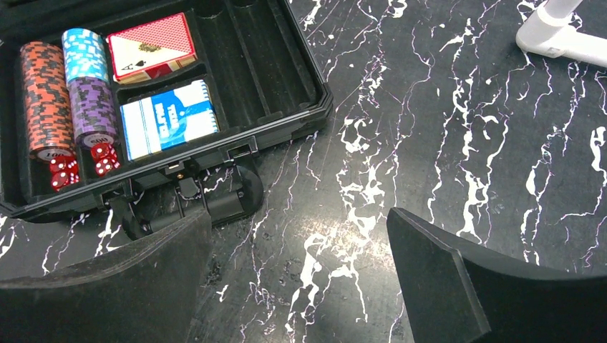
How far from the camera would you say the point at (238, 303) is in cm?

28.7 centimetres

please estimate depth for the point at (164, 197)
Give it in cm.

32.2 centimetres

How far is the point at (238, 303) located from the point at (215, 141) in cm?

15.2 centimetres

